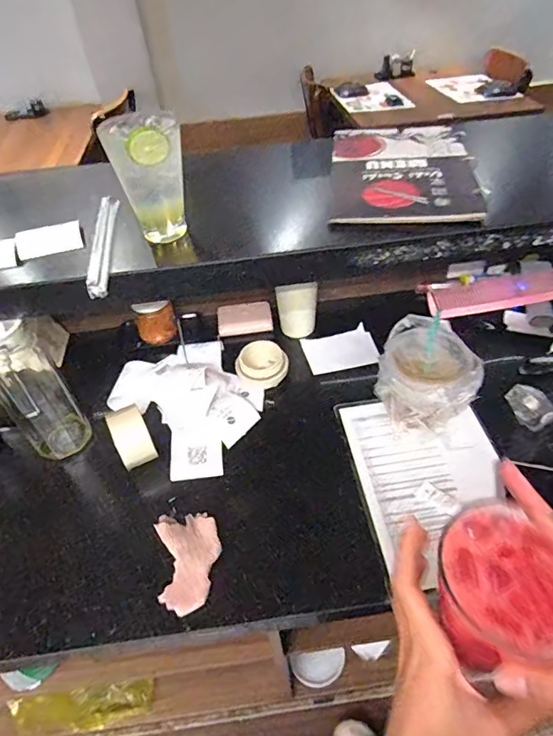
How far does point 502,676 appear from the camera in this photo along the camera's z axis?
26.8cm

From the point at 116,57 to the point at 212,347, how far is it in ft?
7.169

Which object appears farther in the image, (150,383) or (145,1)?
(145,1)

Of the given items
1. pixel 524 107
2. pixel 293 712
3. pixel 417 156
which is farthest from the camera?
pixel 524 107

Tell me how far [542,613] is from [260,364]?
0.602m

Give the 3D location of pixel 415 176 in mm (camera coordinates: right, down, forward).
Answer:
(194, -267, 648)

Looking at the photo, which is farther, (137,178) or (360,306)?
(360,306)

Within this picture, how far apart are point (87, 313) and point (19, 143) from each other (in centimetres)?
204.6

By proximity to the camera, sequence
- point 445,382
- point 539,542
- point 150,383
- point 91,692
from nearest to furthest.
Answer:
point 539,542
point 445,382
point 150,383
point 91,692

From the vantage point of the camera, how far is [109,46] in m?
2.260

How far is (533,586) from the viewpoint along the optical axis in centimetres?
27.5

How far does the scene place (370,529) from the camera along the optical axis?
0.635 m

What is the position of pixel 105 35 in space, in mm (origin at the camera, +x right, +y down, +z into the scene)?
(-821, -1600, 2234)

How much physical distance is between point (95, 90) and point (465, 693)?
2.778m

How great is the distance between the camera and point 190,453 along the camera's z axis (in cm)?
72.1

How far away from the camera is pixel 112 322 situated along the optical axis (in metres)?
0.929

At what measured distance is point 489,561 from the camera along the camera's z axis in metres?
0.284

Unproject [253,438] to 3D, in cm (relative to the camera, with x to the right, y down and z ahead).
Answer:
(-3.8, 11.5, 75.8)

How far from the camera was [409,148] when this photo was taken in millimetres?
718

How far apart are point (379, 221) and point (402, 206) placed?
3.6 cm

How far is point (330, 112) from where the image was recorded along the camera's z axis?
2.090m

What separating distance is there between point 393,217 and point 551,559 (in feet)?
1.423

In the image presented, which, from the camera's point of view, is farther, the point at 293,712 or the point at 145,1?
the point at 145,1
